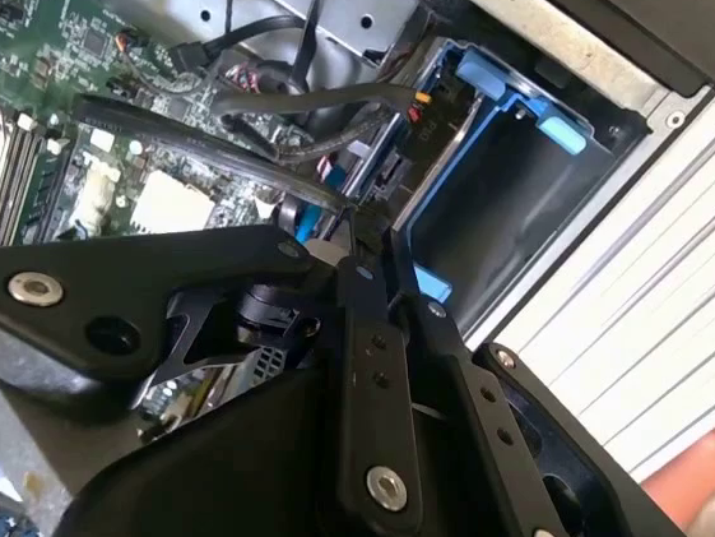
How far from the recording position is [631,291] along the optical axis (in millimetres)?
359

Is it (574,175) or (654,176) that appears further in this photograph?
(654,176)

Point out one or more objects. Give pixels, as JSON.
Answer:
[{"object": "black flat disk wire", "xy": [203, 146]}]

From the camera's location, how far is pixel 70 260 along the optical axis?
0.248 feet

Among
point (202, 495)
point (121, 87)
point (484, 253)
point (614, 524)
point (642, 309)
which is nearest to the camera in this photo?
point (202, 495)

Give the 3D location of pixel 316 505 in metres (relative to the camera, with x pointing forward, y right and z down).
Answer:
(0.065, -0.005, 0.031)

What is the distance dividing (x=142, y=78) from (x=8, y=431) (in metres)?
0.286

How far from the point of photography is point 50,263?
0.240 ft

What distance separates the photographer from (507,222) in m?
0.225

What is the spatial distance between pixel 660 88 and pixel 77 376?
164 millimetres

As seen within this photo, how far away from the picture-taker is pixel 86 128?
0.317 meters

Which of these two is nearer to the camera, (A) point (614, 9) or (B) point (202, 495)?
(B) point (202, 495)

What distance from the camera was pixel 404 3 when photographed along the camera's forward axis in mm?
204

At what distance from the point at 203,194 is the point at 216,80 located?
0.233ft

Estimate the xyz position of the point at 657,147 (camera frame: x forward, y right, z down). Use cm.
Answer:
(15.4, 9.2, -3.7)

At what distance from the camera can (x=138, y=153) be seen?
0.321 meters

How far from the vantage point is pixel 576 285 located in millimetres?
361

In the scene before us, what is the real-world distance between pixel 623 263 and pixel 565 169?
0.181 m
